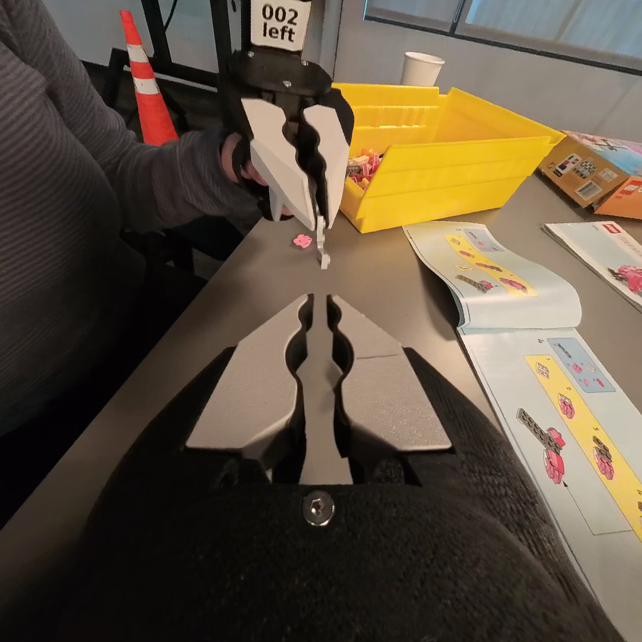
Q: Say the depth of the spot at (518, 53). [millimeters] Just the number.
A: 2064
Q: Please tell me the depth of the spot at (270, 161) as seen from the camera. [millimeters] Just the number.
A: 153
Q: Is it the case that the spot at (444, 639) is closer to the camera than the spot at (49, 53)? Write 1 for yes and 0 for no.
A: 1
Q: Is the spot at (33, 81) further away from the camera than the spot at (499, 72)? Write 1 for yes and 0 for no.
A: 0
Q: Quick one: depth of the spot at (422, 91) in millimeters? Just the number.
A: 424
